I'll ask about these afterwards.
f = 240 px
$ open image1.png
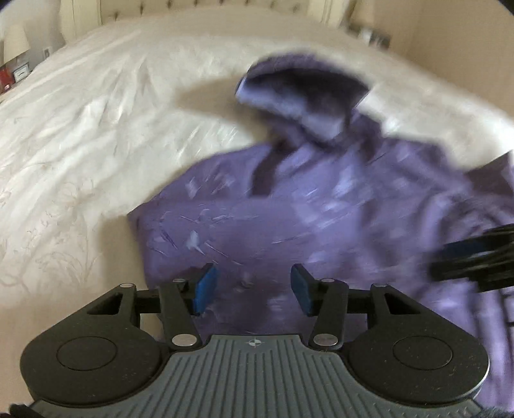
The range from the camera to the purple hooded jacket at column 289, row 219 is 7.8 inches.
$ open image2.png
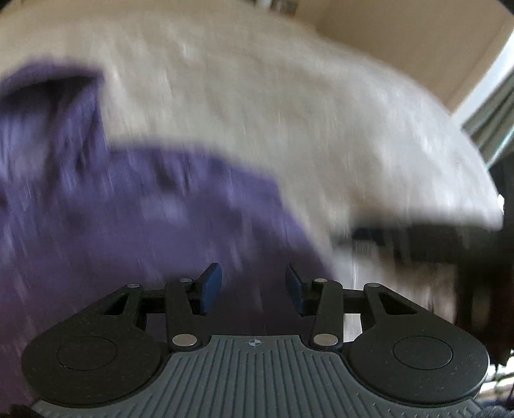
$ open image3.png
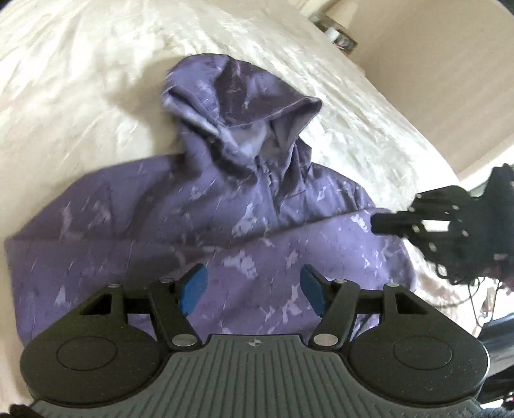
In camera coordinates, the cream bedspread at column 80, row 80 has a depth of 8.0 inches.
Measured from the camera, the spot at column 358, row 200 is 12.9 inches away.
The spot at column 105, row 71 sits 9.1 inches from the camera.
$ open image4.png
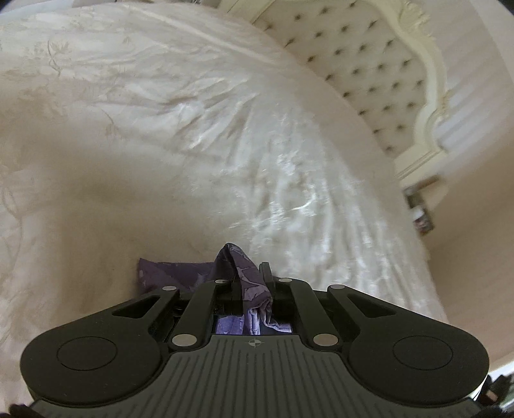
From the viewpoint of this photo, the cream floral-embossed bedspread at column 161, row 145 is 11.5 inches away.
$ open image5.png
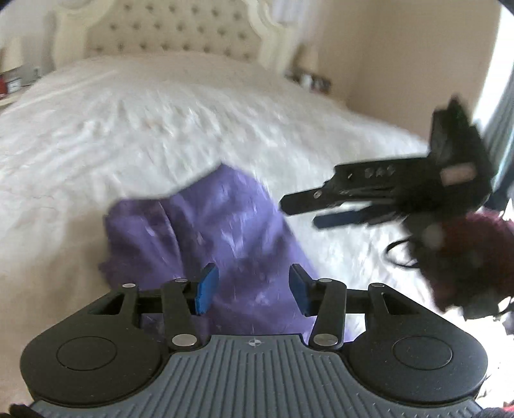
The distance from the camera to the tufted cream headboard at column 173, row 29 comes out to 46.7 inches.
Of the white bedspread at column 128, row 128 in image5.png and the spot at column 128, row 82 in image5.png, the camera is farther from the spot at column 128, row 82 in image5.png.
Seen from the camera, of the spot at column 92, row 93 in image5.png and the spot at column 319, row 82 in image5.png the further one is the spot at column 319, row 82 in image5.png.
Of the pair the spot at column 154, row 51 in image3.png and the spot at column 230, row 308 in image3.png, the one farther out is the spot at column 154, row 51 in image3.png.
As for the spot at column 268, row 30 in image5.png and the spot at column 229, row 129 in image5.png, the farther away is the spot at column 268, row 30 in image5.png.
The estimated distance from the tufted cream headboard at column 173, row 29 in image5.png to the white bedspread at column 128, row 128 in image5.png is 50.2 inches.
